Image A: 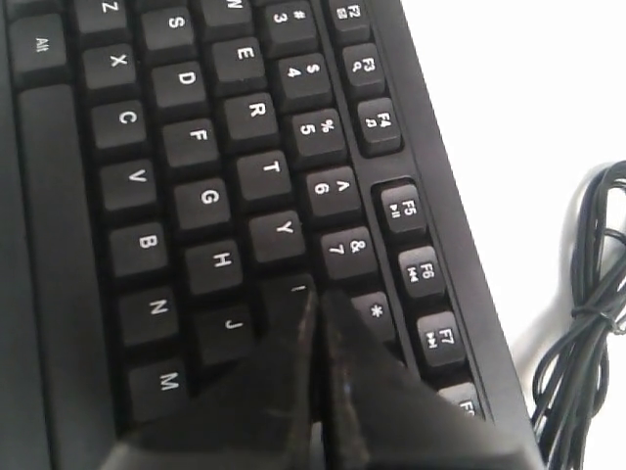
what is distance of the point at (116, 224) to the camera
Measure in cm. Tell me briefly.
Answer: The depth is 13.6 centimetres.
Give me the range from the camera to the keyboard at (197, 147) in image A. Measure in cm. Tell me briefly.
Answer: 14.1 centimetres, roughly.
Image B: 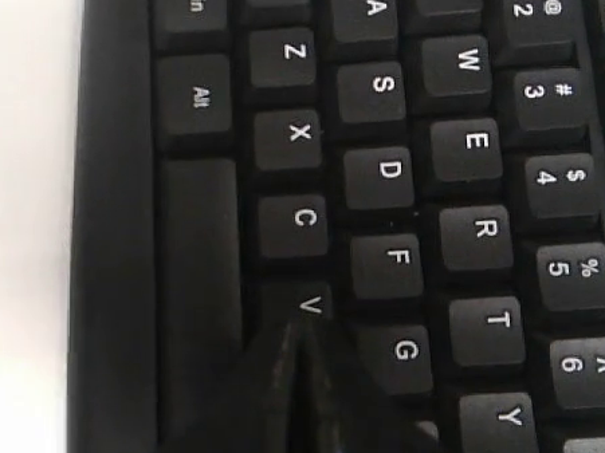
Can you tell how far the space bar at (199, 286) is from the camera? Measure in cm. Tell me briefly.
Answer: 13.7 centimetres, roughly.
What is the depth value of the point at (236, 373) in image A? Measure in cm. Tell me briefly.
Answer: Around 7.7 centimetres.
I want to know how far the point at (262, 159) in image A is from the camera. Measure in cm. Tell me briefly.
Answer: That's 14.2 centimetres.
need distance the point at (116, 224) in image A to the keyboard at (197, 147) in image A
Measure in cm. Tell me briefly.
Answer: Around 3.1 centimetres.
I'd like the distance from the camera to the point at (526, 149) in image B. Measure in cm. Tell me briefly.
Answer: Depth: 14.4 centimetres.
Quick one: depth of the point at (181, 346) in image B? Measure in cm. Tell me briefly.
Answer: 13.6 centimetres or so.
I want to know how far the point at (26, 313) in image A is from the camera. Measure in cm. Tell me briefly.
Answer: Maybe 13.1 centimetres.
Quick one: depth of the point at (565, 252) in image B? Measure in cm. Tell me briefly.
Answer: The depth is 13.7 centimetres.
